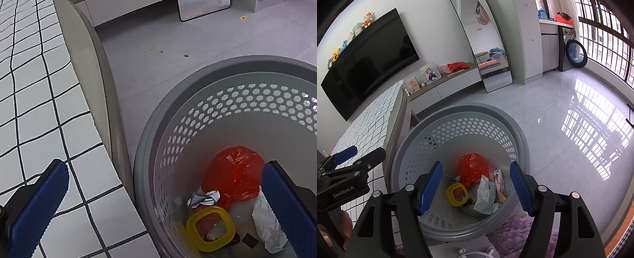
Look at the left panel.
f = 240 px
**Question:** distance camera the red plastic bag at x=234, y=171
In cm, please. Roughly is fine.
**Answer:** 36

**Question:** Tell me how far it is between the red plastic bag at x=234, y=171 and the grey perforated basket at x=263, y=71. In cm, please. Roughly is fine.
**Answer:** 17

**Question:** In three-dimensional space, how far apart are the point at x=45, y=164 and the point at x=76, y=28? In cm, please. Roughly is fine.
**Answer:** 20

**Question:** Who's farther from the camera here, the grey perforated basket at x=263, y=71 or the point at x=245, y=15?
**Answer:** point at x=245, y=15

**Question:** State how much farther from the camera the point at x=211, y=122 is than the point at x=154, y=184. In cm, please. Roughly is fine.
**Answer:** 11

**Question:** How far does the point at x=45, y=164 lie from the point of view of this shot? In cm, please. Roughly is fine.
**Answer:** 19

